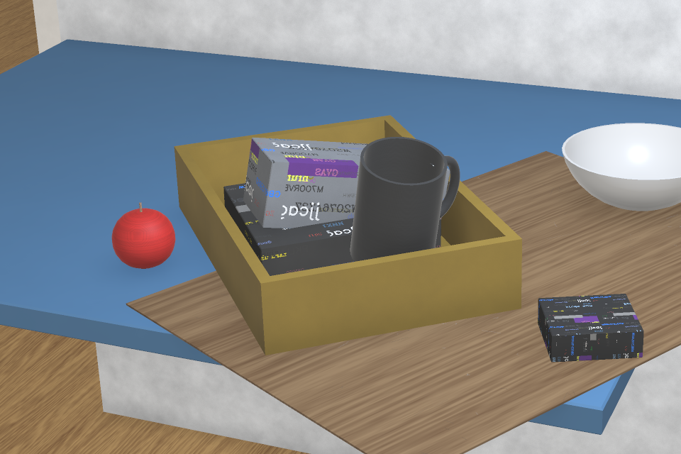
> how far apart the bowl at pixel [628, 160] and the box at pixel [589, 328]
In m, please. Format: JSON
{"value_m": 0.44}
> Between the mug at pixel [398, 205] and point [491, 342], what's the distance (m)? Format: JSON
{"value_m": 0.16}
> Tell me the distance from the viewpoint to the bowl at pixel [628, 160]. In m, please. Format: JSON
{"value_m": 1.79}
> Give the depth of the box at pixel [589, 328] relative to the camera. In m, please. Format: JSON
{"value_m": 1.40}
> Where along the depth axis is the mug at pixel [398, 205], counting from the camera (m)? Format: JSON
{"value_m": 1.43}
> Depth comparison between point [491, 342] and point [551, 225]: which is farther? Format: JSON
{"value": "point [551, 225]"}
> Find the depth of point [389, 158]. In m, please. Format: JSON
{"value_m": 1.49}
